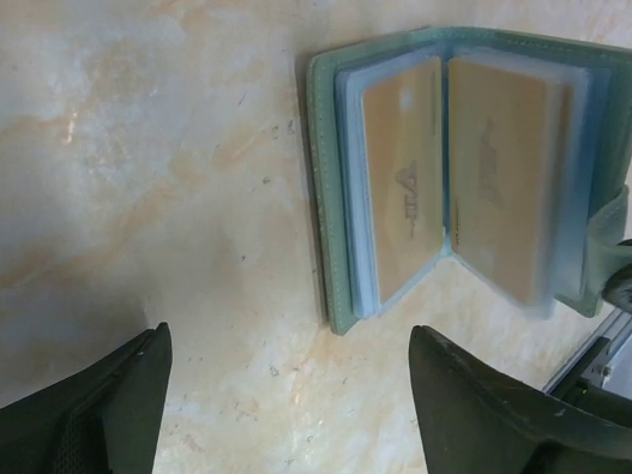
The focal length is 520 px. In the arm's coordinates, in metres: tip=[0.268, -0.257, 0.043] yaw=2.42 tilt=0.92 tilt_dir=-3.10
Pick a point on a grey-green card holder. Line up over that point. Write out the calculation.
Grey-green card holder: pixel (325, 201)
Where the gripper would land: (225, 313)
Offset right in the picture ~ 0.040 m
Offset up in the picture ~ 0.034 m
Picture right, in the arm's axes = (cos(yaw), sin(yaw)) = (cos(2.42), sin(2.42)) = (-0.751, 0.661)
Picture up, in the arm's axes = (-sin(yaw), cos(yaw)) = (-0.661, -0.751)
Move = offset right * picture right + offset up * picture up = 0.040 * (-0.751, 0.661) + 0.034 * (-0.661, -0.751) = (-0.053, 0.001) m
Target = tip + move = (0.268, -0.257) + (-0.053, 0.001) = (0.215, -0.256) m
Length of the move = sqrt((-0.053)**2 + 0.001**2) = 0.053 m
Lined up to begin with (within 0.02 m)? 0.053 >= 0.02, so no
